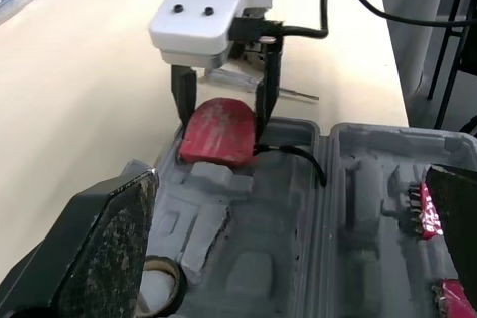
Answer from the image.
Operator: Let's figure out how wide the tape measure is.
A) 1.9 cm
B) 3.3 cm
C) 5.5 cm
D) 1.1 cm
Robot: C)
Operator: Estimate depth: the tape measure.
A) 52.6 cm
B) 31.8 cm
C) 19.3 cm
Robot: B)
